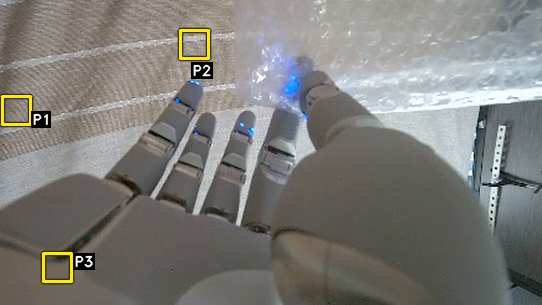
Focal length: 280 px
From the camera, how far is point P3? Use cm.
About 5.1 centimetres

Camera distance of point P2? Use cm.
About 61.8 centimetres

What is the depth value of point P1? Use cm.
About 49.4 centimetres

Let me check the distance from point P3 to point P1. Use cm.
About 65.0 centimetres

